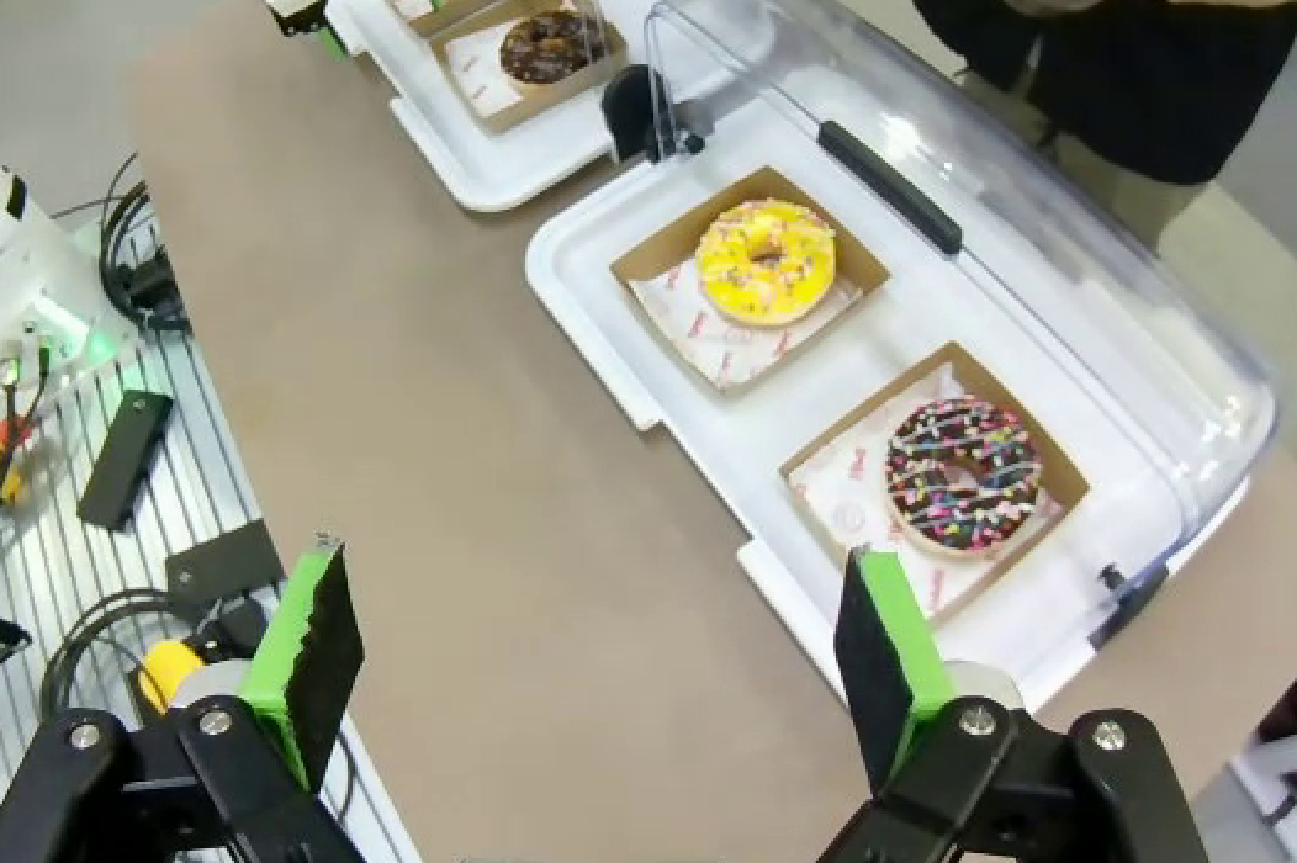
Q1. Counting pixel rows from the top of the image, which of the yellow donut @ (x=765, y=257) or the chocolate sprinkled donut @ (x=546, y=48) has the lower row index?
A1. The chocolate sprinkled donut

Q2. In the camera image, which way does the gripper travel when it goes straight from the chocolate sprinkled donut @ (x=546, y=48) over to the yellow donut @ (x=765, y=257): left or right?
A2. Right

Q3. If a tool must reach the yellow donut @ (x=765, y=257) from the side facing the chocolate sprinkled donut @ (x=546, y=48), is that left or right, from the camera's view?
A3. Left

